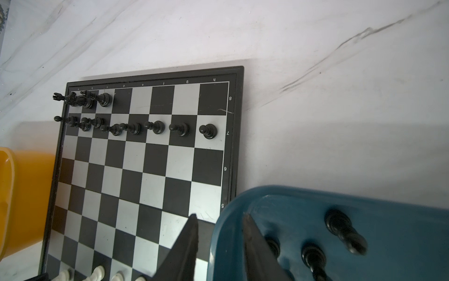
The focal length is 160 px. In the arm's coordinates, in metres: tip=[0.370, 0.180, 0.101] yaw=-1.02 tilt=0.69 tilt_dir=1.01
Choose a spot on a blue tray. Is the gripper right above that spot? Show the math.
Blue tray: at (404, 231)
Spot straight below the gripper: (227, 210)
Gap right in the picture ≈ 0.130 m
Gap up in the picture ≈ -0.020 m
Picture right, in the arm's axes = (cos(yaw), sin(yaw)) = (cos(-1.02), sin(-1.02)) = (0.523, -0.852)
Picture up, in the arm's axes = (-sin(yaw), cos(yaw)) = (0.852, 0.523)
Move = gap right × picture right + gap up × picture up = 0.130 × (0.523, -0.852) + (-0.020) × (0.852, 0.523) = (0.051, -0.121) m
Goal = tip + move = (0.370, 0.180) + (0.051, -0.121) = (0.421, 0.059) m
Length of the move = √(0.051² + (-0.121)²) = 0.131 m
Lined up (within 0.02 m)? 0.131 ≥ 0.02, so no
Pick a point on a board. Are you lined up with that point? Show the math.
Board: at (131, 183)
Spot straight below the gripper: (227, 210)
Gap right in the picture ≈ -0.144 m
Gap up in the picture ≈ 0.005 m
Picture right, in the arm's axes = (cos(yaw), sin(yaw)) = (cos(-1.02), sin(-1.02)) = (0.523, -0.852)
Picture up, in the arm's axes = (-sin(yaw), cos(yaw)) = (0.852, 0.523)
Move = gap right × picture right + gap up × picture up = -0.144 × (0.523, -0.852) + 0.005 × (0.852, 0.523) = (-0.071, 0.125) m
Goal = tip + move = (0.370, 0.180) + (-0.071, 0.125) = (0.299, 0.305) m
Length of the move = √((-0.071)² + 0.125²) = 0.144 m
Lined up (within 0.02 m)? 0.144 ≥ 0.02, so no
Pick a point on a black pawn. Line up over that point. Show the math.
Black pawn: at (156, 126)
Spot straight below the gripper: (227, 210)
Gap right in the picture ≈ -0.098 m
Gap up in the picture ≈ 0.072 m
Picture right, in the arm's axes = (cos(yaw), sin(yaw)) = (cos(-1.02), sin(-1.02)) = (0.523, -0.852)
Picture up, in the arm's axes = (-sin(yaw), cos(yaw)) = (0.852, 0.523)
Move = gap right × picture right + gap up × picture up = -0.098 × (0.523, -0.852) + 0.072 × (0.852, 0.523) = (0.010, 0.121) m
Goal = tip + move = (0.370, 0.180) + (0.010, 0.121) = (0.380, 0.301) m
Length of the move = √(0.010² + 0.121²) = 0.121 m
Lined up already (within 0.02 m)? 0.121 ≥ 0.02, so no
